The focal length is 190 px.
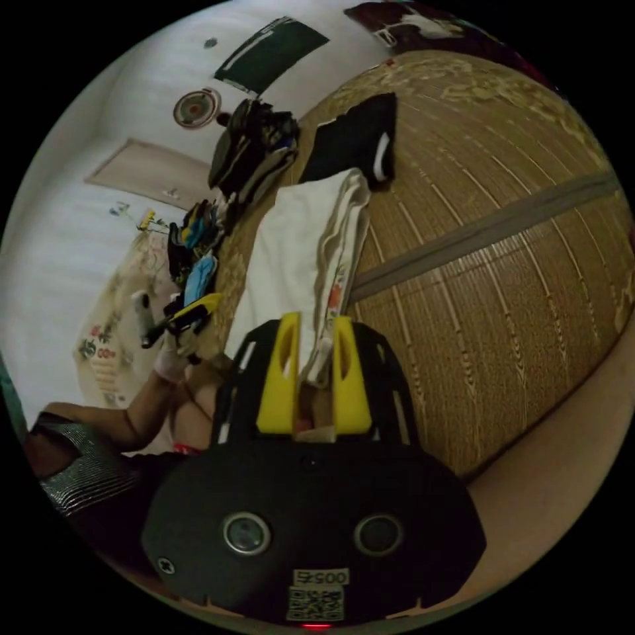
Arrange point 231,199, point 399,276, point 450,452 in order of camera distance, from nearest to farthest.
point 450,452 < point 399,276 < point 231,199

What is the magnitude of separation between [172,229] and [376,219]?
143.2 centimetres

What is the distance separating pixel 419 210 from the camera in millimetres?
227

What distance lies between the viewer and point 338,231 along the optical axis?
27.8 centimetres

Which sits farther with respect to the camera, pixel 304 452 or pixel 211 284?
pixel 211 284

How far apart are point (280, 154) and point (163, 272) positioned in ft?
4.68

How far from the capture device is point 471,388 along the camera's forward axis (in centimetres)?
15.5

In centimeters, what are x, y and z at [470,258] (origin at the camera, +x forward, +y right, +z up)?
(17.3, 19.1, 7.7)

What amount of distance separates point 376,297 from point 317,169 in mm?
384

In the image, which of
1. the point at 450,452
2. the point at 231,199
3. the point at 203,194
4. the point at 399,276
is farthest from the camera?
the point at 203,194

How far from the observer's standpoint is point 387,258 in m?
0.26

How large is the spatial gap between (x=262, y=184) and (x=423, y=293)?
76.7 cm

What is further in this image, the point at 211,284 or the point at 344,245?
the point at 211,284

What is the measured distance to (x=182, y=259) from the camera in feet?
3.55

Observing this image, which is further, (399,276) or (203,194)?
(203,194)

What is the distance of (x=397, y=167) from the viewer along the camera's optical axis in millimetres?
258

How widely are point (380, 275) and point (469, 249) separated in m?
0.13

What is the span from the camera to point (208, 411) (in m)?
0.48

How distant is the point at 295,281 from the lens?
301 mm

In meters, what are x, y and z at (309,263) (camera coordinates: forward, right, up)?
(0.282, -0.007, 0.090)

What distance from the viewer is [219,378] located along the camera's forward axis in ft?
1.94

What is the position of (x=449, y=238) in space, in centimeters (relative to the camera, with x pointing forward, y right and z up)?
(19.4, 17.8, 11.0)

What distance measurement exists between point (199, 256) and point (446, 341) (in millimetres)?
1432
